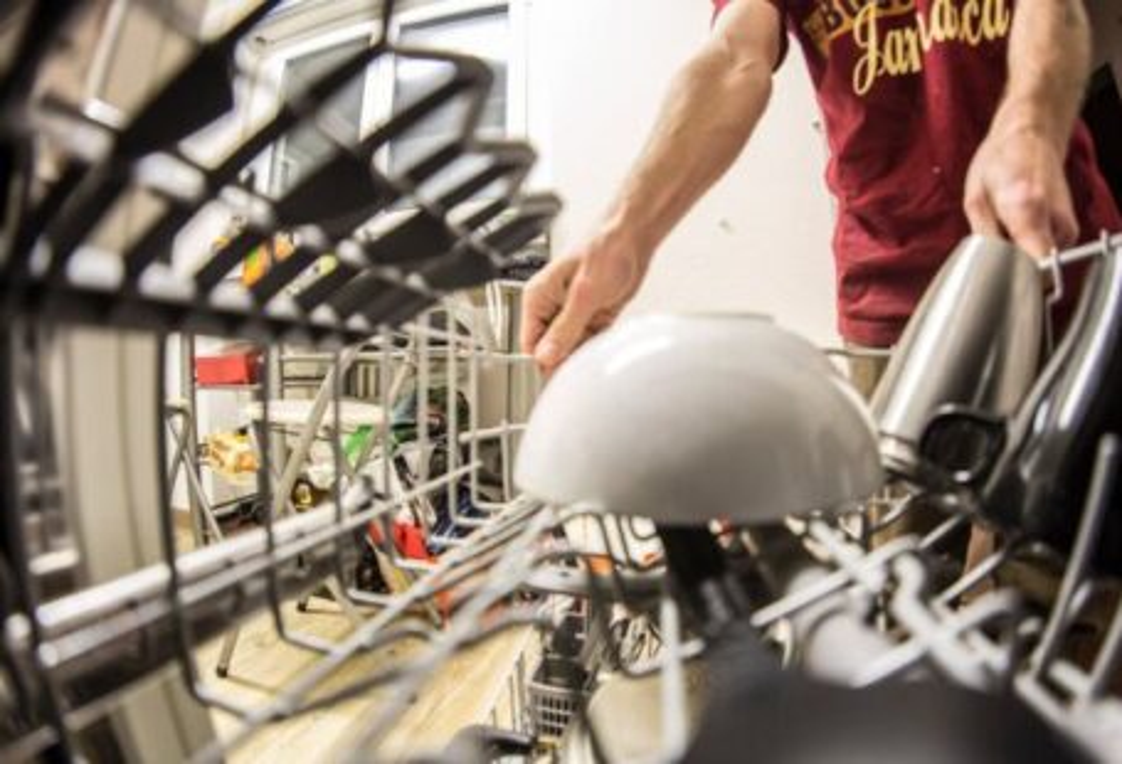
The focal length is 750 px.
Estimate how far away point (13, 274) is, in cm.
20.6
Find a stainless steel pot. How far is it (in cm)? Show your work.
Location: (962, 346)
Edge pixels: (886, 467), (1027, 255)
Size in the image = sqrt((1027 - 886)^2 + (467 - 255)^2) = 255 px
Physical size ≈ 14.1 cm
Depth = focal length * physical size / size in the image = 750 * 14.1 / 255 = 41.5 cm
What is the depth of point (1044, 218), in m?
0.456
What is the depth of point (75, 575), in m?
0.357
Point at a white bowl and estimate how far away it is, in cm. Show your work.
Location: (699, 425)
Edge pixels: (531, 422), (874, 430)
Size in the image = sqrt((874 - 531)^2 + (430 - 422)^2) = 343 px
Physical size ≈ 14.0 cm
Depth = focal length * physical size / size in the image = 750 * 14.0 / 343 = 30.6 cm
